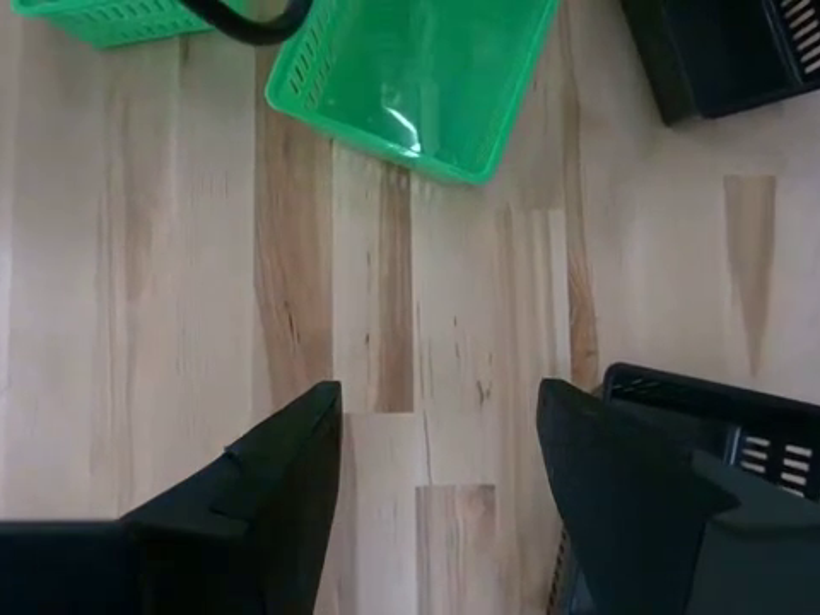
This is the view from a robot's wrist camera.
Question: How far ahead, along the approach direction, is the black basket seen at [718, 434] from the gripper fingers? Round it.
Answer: ~7 inches

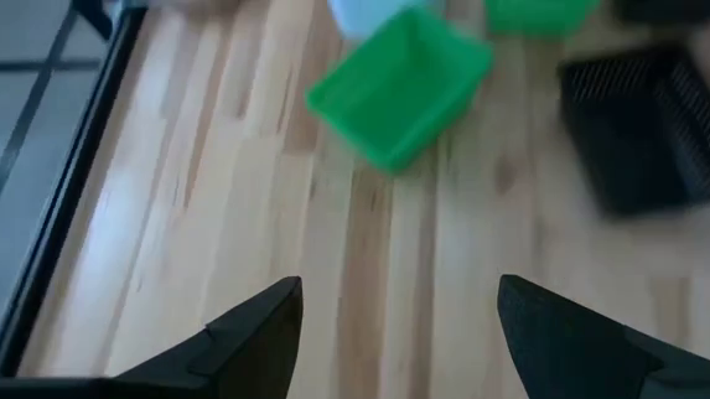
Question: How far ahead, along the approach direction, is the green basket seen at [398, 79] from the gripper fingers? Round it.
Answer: ~15 inches

